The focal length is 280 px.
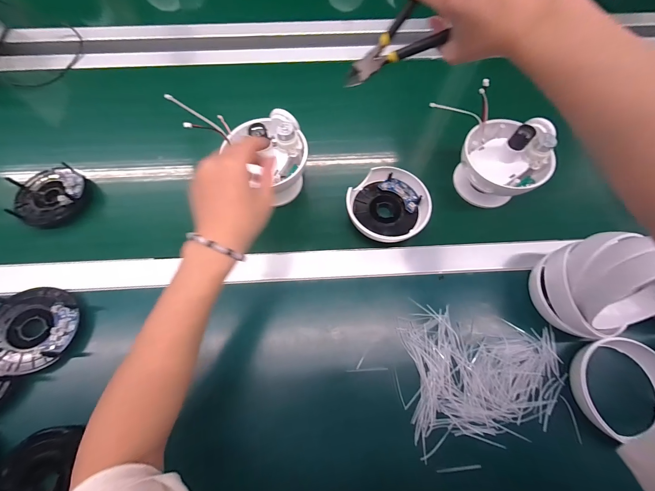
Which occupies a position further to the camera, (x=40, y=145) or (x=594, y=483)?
(x=40, y=145)

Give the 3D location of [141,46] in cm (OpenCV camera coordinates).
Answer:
(-41.6, -44.5, 62.9)

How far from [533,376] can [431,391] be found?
0.132m

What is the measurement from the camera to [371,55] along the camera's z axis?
0.289 metres

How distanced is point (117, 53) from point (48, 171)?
0.331 meters

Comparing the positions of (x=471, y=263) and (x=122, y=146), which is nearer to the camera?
(x=471, y=263)

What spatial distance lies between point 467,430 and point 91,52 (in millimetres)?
934

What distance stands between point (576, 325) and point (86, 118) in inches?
42.53

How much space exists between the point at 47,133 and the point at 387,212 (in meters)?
0.853

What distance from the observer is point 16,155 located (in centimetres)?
71.6

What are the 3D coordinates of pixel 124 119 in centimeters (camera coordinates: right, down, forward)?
(-55.8, -34.5, 77.2)

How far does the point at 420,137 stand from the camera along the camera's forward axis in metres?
0.908

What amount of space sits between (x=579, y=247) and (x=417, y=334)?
0.713 feet

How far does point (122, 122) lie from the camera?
771 mm

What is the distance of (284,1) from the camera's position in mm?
869

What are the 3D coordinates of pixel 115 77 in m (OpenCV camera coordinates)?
(-0.530, -0.420, 0.704)

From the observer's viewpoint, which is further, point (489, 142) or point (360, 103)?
point (360, 103)

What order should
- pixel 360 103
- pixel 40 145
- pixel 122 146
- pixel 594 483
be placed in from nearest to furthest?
1. pixel 594 483
2. pixel 40 145
3. pixel 122 146
4. pixel 360 103

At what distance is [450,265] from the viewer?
1.649 ft

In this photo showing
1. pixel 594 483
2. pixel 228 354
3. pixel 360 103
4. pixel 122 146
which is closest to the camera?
pixel 594 483

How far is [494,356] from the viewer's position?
357 mm

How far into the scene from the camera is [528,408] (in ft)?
1.120

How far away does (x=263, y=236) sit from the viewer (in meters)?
0.422
